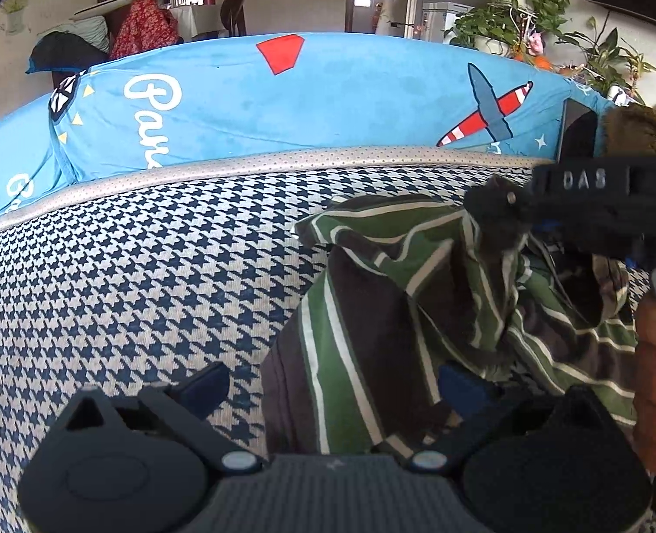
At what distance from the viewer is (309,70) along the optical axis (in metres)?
0.354

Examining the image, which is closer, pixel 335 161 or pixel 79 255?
pixel 79 255

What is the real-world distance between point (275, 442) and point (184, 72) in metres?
0.416

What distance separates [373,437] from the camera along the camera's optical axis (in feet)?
0.488

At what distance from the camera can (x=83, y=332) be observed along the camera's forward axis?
0.726 ft

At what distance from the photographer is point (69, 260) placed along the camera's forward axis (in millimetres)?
276

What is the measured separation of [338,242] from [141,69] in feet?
1.206

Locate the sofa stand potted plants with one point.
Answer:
(500, 21)

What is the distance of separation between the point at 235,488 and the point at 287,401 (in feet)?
0.459

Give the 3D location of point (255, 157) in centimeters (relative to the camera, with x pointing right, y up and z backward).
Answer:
(-9.0, 13.7, -38.1)

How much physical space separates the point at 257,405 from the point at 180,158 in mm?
337

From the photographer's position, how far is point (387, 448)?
14.9 cm

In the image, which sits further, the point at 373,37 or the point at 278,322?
the point at 373,37

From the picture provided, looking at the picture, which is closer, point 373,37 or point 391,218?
point 391,218

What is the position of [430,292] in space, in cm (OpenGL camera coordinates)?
(5.7, -1.4, -17.3)

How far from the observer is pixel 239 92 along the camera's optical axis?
35.4 cm

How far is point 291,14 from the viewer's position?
3006 mm

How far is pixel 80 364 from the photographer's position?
20.2 cm
